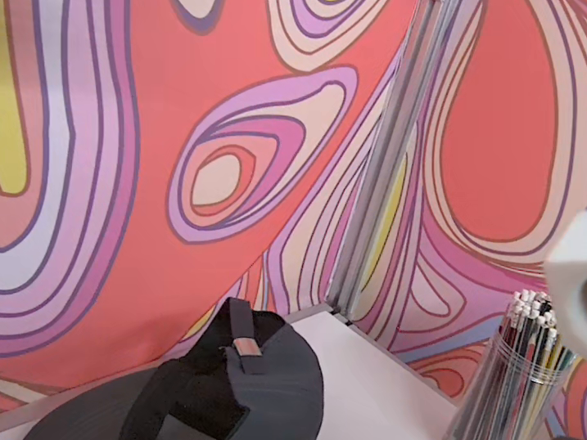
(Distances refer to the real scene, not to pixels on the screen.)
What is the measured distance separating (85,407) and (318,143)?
14.94 inches

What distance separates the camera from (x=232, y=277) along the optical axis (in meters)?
0.671

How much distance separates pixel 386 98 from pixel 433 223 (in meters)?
0.168

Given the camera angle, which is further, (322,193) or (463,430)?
(322,193)

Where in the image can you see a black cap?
[199, 435]

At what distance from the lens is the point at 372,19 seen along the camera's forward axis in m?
0.672

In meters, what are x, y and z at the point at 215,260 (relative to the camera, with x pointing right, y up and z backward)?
(-0.082, -0.046, -0.641)

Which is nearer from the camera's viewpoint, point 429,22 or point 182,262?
point 182,262

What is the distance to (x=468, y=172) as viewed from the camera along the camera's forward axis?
70.2cm

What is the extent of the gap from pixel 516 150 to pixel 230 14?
0.359 metres

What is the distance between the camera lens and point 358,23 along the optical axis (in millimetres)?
657

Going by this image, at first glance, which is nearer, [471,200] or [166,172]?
[166,172]

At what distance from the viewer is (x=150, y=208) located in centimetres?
55.4

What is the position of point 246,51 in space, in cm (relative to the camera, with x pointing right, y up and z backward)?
(-3.8, 14.6, -56.6)

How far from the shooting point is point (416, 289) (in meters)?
0.767

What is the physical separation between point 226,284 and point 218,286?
0.011m

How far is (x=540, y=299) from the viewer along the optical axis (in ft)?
1.661

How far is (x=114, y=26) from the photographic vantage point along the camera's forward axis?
1.542ft
